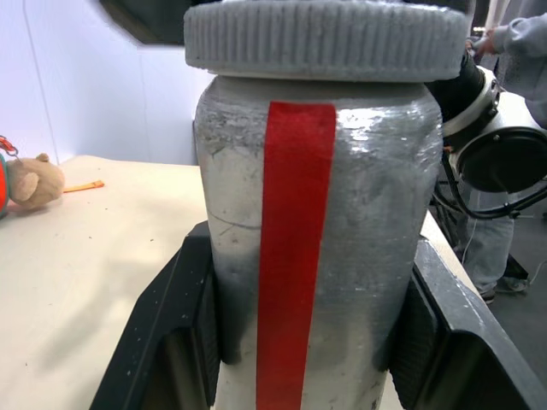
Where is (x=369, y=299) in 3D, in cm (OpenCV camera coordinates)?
(1.7, 1.7, 6.1)

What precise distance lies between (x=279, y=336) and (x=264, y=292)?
0.40 inches

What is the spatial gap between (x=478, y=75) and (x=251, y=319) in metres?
0.270

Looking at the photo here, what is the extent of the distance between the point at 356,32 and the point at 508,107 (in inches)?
10.64

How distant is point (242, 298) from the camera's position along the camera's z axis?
0.064 meters

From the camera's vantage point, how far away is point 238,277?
6.2cm

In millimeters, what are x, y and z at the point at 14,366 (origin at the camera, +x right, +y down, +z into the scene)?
(-186, 116, 240)

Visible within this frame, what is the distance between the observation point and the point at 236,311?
66 mm

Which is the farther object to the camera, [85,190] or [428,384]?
[85,190]

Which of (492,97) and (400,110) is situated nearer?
(400,110)

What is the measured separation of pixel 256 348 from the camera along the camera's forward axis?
66mm

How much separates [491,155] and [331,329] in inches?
10.34

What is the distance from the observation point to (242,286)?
6.3 cm

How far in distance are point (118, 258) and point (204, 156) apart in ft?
1.168

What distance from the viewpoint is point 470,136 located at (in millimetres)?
264

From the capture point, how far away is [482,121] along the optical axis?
0.258 metres

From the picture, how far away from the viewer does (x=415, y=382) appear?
0.209 feet

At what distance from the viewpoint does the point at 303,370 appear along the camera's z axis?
0.067m

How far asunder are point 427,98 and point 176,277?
2.27 inches

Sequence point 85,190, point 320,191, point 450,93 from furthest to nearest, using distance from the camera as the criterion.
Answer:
point 85,190, point 450,93, point 320,191

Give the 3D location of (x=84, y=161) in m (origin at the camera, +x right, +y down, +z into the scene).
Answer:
(-0.403, -0.096, 0.715)

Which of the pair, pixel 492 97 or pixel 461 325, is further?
pixel 492 97

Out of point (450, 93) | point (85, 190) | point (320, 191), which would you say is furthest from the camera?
point (85, 190)
